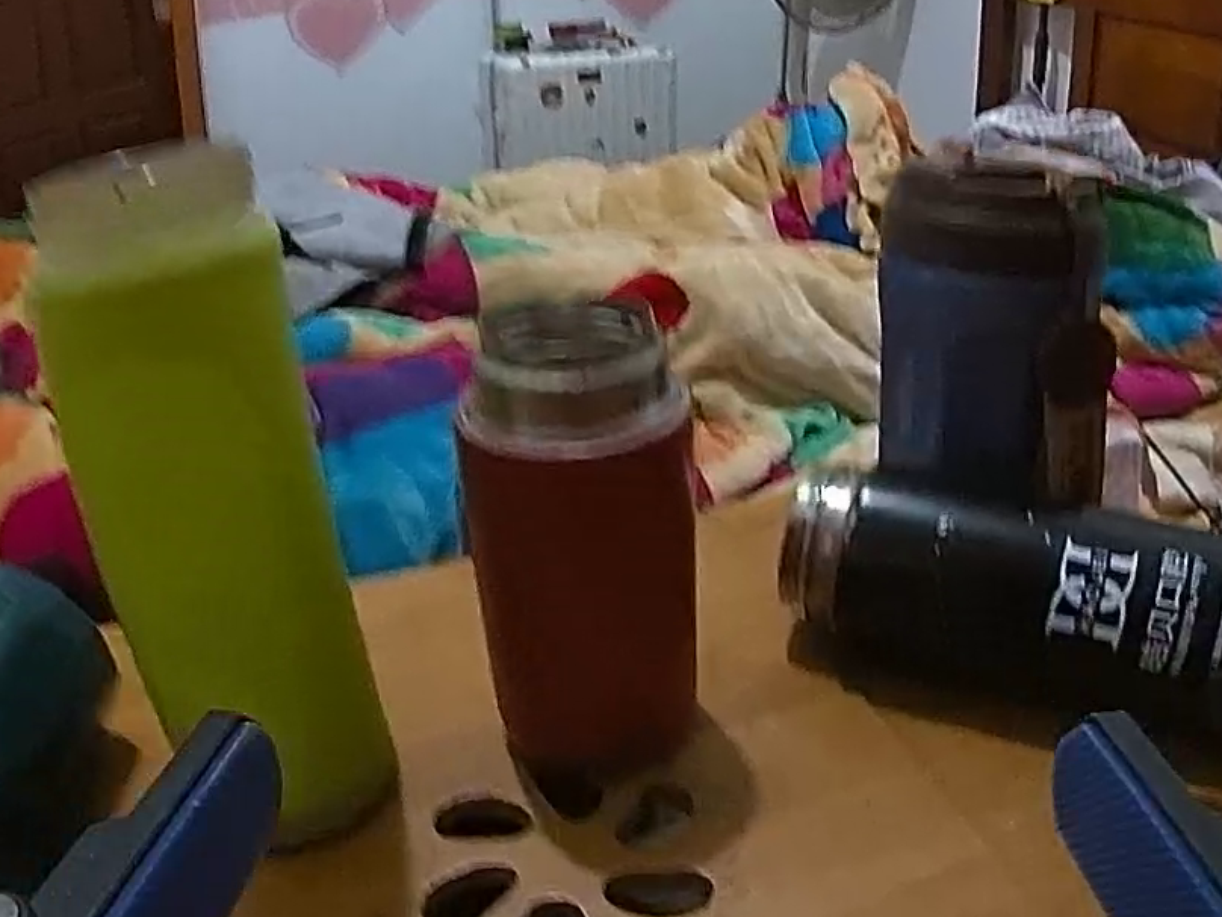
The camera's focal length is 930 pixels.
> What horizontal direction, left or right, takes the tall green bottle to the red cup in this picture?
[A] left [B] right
B
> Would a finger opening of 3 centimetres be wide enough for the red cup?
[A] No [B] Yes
A
